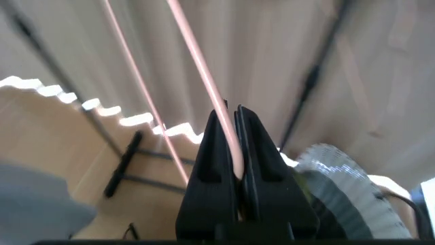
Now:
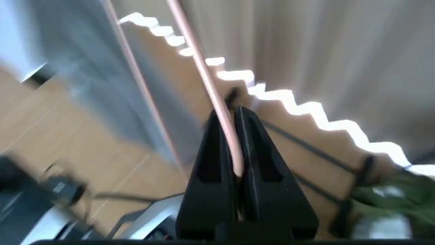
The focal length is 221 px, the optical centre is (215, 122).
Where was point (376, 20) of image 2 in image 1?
[225, 56]
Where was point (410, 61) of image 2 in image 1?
[259, 82]
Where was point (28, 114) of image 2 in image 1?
out of view
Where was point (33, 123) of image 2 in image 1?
out of view
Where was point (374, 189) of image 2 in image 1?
hidden
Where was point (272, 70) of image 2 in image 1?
[167, 108]
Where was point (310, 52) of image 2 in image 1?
[190, 87]
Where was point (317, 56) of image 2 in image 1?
[196, 90]
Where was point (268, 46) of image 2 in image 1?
[155, 88]
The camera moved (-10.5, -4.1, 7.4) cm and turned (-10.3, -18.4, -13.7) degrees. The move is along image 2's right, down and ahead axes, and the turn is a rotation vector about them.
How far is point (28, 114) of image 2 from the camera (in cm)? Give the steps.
Match in image 1: out of view, so can't triangulate
Estimated depth ≈ 145.1 cm
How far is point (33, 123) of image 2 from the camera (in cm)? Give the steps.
Match in image 1: out of view, so can't triangulate
Estimated depth ≈ 141.2 cm
